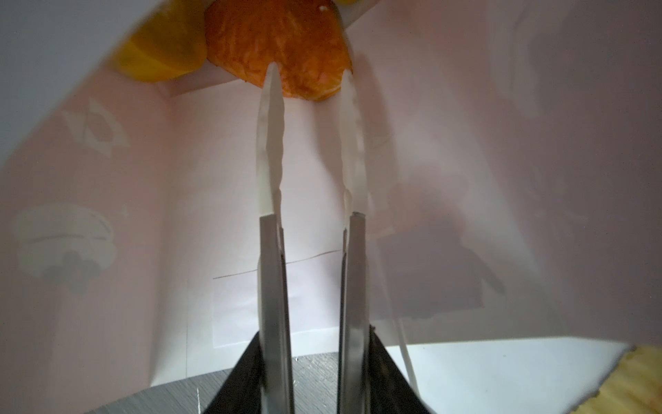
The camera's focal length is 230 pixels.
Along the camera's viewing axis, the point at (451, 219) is 6.6 inches out.
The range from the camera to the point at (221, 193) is 6.7 inches.
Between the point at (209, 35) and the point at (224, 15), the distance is 0.7 inches.
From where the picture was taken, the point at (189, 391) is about 8.3 inches away.
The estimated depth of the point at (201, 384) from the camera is 8.2 inches.
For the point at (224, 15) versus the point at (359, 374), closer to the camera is the point at (359, 374).
